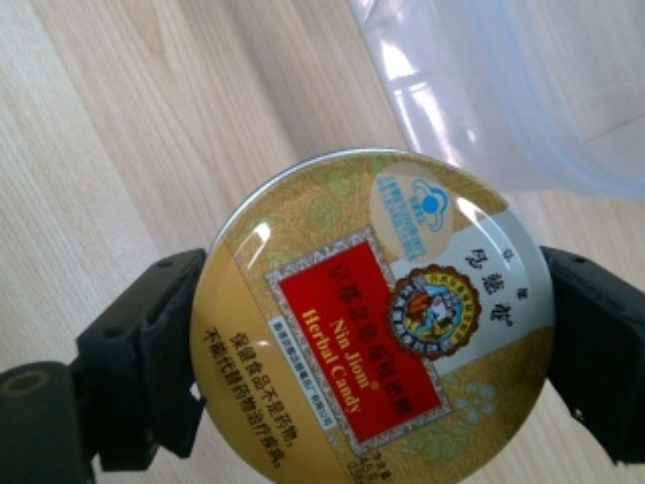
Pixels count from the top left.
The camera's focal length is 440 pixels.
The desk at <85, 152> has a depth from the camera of 7.5 inches.
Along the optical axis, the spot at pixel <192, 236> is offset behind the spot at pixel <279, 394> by 4.7 inches.
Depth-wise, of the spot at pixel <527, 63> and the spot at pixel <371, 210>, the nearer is the spot at pixel <371, 210>.
